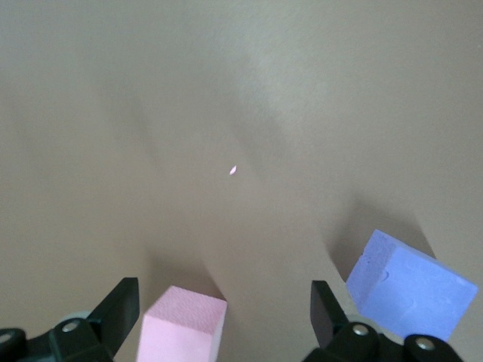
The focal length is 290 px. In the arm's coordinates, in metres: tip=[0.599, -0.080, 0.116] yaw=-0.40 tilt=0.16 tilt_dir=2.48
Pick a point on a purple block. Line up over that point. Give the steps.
Purple block: pixel (410, 294)
Where the gripper would land: (252, 242)
Offset right in the image ≈ 0.121 m
Offset up in the image ≈ -0.022 m
Image right, in the arm's axes = (cos(yaw), sin(yaw)) = (cos(-0.40), sin(-0.40)) = (0.921, -0.389)
Image up, in the arm's axes = (-sin(yaw), cos(yaw)) = (0.389, 0.921)
Move = offset right × image right + offset up × image up = 0.121 × (0.921, -0.389) + (-0.022) × (0.389, 0.921) = (0.103, -0.067) m
Target = tip + move = (0.599, -0.080) + (0.103, -0.067) = (0.702, -0.147) m
Distance to move = √(0.103² + (-0.067)²) = 0.123 m
Lined up before the move (within 0.02 m)? 0.123 ≥ 0.02, so no
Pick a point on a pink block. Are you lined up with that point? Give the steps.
Pink block: pixel (181, 325)
Where the gripper would land: (252, 242)
Offset right in the image ≈ -0.052 m
Offset up in the image ≈ -0.056 m
Image right, in the arm's axes = (cos(yaw), sin(yaw)) = (cos(-0.40), sin(-0.40)) = (0.921, -0.389)
Image up, in the arm's axes = (-sin(yaw), cos(yaw)) = (0.389, 0.921)
Move = offset right × image right + offset up × image up = -0.052 × (0.921, -0.389) + (-0.056) × (0.389, 0.921) = (-0.070, -0.031) m
Target = tip + move = (0.599, -0.080) + (-0.070, -0.031) = (0.529, -0.111) m
Distance to move = √((-0.070)² + (-0.031)²) = 0.077 m
Lined up (within 0.02 m)? 0.077 ≥ 0.02, so no
